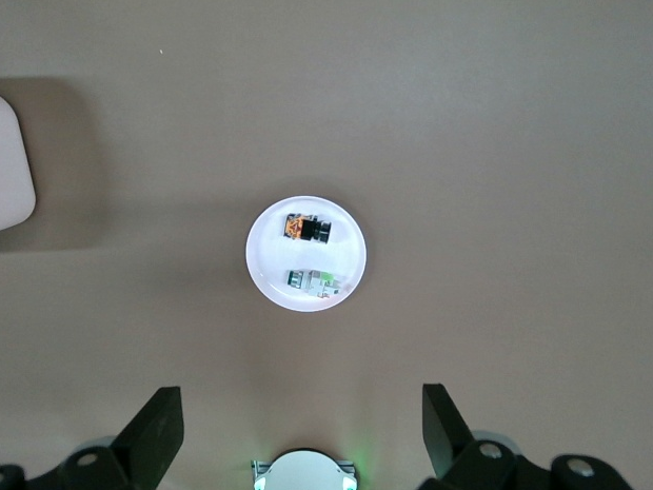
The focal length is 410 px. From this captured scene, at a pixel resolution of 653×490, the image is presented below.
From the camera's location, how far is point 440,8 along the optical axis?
550 millimetres

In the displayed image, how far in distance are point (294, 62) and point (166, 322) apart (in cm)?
46.0

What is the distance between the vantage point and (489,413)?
711 mm

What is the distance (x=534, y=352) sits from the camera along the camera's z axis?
2.227ft

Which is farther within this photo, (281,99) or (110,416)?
(110,416)

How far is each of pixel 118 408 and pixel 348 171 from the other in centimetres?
58.5

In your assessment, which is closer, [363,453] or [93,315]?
[93,315]

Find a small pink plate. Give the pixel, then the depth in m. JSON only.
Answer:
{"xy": [269, 254], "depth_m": 0.638}

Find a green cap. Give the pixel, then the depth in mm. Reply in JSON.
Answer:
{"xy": [314, 281], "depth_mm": 628}

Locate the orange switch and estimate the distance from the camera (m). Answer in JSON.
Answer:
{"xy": [308, 230], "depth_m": 0.627}

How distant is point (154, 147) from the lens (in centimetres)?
60.9

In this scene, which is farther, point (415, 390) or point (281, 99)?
point (415, 390)

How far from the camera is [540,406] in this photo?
70.5 cm

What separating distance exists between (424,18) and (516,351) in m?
0.538

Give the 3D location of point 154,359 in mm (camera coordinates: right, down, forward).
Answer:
(-297, 198, 701)

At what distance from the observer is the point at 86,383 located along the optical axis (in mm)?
717

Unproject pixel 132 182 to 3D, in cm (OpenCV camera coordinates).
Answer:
(-29.8, -9.5, 62.4)

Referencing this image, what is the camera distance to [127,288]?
669 mm

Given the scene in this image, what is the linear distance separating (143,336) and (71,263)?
16.6 cm

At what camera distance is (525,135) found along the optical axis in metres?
0.589
